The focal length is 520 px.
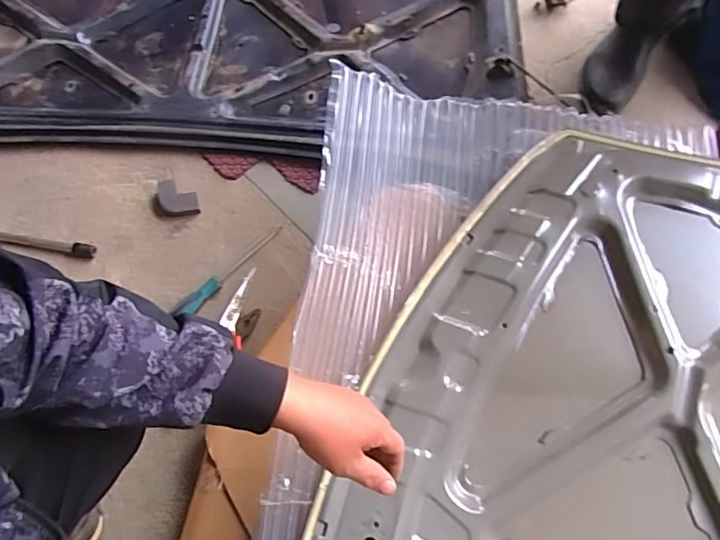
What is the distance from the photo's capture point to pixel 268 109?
1046mm

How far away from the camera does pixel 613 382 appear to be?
750 millimetres

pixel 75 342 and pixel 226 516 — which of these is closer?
pixel 75 342

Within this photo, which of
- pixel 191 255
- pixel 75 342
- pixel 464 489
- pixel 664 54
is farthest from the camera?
pixel 664 54

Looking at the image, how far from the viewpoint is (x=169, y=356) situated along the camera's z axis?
432 millimetres

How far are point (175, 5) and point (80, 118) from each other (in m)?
0.36

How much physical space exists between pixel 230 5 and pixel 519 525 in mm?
1169

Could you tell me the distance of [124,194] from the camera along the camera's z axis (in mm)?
971

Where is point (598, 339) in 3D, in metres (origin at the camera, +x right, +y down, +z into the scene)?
(0.337, 0.098, 0.765)

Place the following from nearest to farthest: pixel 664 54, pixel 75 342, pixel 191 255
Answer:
pixel 75 342 < pixel 191 255 < pixel 664 54

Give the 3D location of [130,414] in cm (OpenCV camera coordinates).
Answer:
(-19.8, 12.3, 43.3)

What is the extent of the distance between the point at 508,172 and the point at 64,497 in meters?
0.70

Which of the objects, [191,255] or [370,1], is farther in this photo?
[370,1]

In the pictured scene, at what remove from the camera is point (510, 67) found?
3.194ft

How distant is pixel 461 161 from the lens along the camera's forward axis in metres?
0.90

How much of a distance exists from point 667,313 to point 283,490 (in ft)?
1.92

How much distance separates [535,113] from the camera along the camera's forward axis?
841 millimetres

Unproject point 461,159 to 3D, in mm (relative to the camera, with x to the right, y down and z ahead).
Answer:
(173, -192, 902)

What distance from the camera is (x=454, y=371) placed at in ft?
2.35

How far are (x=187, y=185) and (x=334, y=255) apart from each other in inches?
16.67

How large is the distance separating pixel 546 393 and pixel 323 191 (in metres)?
0.42

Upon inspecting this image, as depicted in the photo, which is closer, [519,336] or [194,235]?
[519,336]

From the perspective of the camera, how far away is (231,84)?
3.514 ft
